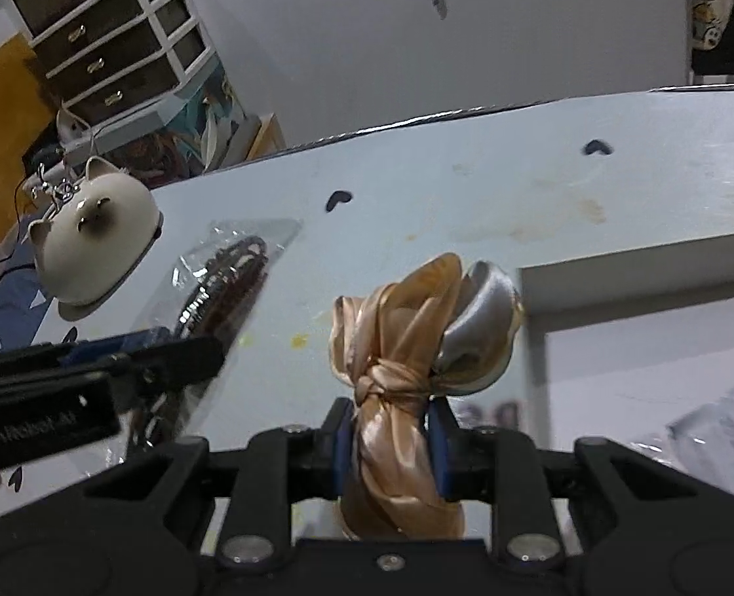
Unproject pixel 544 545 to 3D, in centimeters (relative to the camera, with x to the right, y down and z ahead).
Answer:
(2.3, 3.3, 5.5)

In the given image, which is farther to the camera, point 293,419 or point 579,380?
point 293,419

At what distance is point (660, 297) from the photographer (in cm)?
29.6

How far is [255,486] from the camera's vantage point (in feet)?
0.240

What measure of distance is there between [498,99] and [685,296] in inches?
37.72

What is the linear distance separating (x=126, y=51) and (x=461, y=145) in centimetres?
81.8

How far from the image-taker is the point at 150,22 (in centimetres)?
82.4

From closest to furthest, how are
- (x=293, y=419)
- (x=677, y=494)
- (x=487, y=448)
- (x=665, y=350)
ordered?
(x=677, y=494) < (x=487, y=448) < (x=665, y=350) < (x=293, y=419)

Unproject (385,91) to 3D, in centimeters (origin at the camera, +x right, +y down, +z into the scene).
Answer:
(4.1, -51.3, 113.7)

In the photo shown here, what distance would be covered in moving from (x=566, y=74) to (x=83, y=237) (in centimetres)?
107.1

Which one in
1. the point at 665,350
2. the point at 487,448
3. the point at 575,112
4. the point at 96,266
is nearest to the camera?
the point at 487,448

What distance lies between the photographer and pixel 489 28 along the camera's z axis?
0.965 m

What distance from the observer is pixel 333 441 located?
10.2 centimetres

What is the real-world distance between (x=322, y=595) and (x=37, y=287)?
3.319 ft

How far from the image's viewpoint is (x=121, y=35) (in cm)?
83.3

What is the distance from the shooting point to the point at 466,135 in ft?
1.592

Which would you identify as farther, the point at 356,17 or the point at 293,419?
the point at 356,17

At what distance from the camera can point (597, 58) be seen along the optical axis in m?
0.968

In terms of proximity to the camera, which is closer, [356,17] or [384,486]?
[384,486]

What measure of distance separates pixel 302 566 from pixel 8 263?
3.756 ft

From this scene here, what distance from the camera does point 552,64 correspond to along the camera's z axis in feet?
3.294

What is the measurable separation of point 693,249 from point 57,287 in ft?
2.064

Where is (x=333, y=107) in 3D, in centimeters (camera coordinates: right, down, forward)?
(-8.9, -49.1, 119.0)
